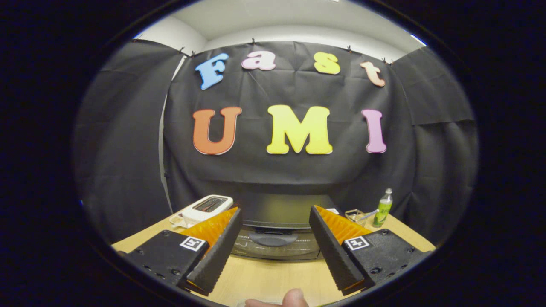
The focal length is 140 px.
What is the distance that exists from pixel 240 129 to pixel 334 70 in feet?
2.591

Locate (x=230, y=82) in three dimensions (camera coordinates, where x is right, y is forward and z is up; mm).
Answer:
(-296, 709, 532)

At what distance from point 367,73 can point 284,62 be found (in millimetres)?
658

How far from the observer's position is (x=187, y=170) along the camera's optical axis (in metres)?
0.680

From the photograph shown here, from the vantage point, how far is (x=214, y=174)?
0.683 meters

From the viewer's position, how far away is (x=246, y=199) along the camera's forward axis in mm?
437

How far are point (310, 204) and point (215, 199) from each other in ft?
1.173

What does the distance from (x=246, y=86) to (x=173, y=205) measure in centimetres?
103.6

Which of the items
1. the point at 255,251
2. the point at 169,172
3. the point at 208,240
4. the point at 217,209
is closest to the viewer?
the point at 208,240

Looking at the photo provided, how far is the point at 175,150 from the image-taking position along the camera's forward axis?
0.670 metres

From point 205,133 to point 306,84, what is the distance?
0.683 meters

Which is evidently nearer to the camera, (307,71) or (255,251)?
(255,251)

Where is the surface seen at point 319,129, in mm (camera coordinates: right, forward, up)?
(229, 707, 160)

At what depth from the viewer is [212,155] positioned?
69.1 cm

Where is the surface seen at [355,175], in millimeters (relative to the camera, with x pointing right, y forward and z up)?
(446, 676, -129)

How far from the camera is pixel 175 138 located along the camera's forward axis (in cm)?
66.5

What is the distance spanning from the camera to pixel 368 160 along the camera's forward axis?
0.673 m

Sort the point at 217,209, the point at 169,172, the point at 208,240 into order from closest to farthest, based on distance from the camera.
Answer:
the point at 208,240, the point at 217,209, the point at 169,172

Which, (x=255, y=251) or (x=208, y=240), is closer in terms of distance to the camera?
(x=208, y=240)

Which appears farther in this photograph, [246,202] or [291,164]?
[291,164]

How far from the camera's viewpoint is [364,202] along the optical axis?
67.5cm

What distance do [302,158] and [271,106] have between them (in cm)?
36.6

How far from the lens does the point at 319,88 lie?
0.716 m
